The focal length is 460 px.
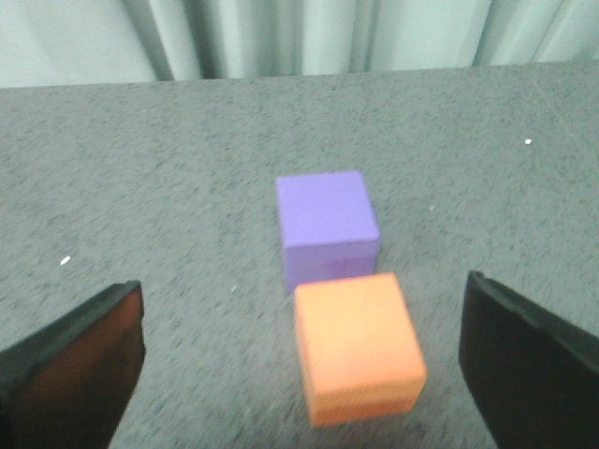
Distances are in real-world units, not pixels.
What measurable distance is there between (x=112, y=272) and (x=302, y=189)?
15.4cm

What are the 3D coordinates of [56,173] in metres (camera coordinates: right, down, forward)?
(-0.212, -0.026, 0.402)

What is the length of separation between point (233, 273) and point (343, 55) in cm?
28.6

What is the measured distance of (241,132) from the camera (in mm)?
439

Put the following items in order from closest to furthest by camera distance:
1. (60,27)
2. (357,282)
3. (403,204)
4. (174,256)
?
(357,282), (174,256), (403,204), (60,27)

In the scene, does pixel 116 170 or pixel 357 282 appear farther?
pixel 116 170

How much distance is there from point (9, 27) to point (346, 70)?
33.5 cm

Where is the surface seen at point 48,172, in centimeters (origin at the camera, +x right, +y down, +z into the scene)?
(-22.0, -2.7, 40.3)

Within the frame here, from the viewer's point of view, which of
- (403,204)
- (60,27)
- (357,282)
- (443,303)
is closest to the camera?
(357,282)

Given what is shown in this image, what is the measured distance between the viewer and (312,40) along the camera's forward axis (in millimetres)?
486

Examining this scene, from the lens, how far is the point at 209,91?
479mm

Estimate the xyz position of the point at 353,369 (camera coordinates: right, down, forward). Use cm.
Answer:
(2.7, 8.4, 23.3)

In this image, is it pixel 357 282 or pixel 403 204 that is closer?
pixel 357 282

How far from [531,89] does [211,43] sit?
0.342 m

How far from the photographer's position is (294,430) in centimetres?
26.9

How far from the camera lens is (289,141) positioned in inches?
16.92

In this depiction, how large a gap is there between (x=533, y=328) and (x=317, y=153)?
1.150ft

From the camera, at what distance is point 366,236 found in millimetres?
286

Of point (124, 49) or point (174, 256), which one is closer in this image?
point (174, 256)

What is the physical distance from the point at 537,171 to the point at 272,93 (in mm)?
263

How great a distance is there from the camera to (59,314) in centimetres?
31.7

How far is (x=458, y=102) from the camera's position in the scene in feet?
1.542

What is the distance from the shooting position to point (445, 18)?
1.544 feet
